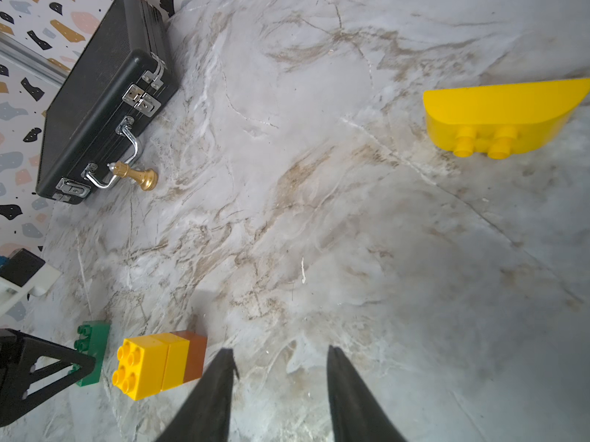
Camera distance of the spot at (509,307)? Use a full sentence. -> The depth of the spot at (509,307) is 13.1 centimeters.
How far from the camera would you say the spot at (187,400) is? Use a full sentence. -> Looking through the camera, the spot at (187,400) is about 6.6 centimeters away.
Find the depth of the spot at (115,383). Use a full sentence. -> The estimated depth of the spot at (115,383) from the camera is 17.6 centimeters.
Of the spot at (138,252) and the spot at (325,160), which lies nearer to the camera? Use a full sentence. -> From the camera's viewpoint, the closer of the spot at (138,252) and the spot at (325,160) is the spot at (325,160).
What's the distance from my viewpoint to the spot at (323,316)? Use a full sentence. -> The spot at (323,316) sits 17.6 centimeters from the camera.
